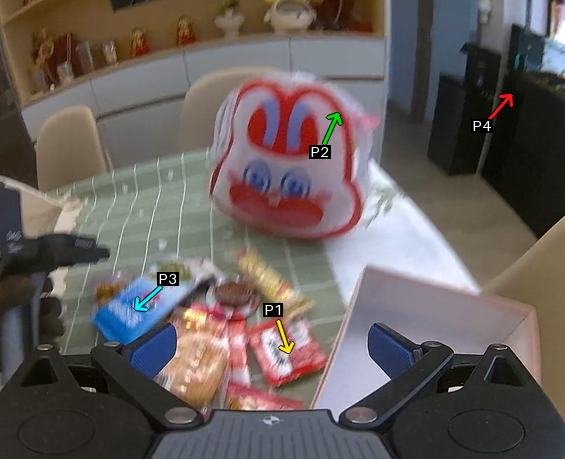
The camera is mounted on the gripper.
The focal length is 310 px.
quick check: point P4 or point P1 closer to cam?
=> point P1
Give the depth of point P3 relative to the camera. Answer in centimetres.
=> about 30.3 centimetres
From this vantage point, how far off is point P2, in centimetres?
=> about 30.9 centimetres
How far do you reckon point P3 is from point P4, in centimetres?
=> about 228.4 centimetres
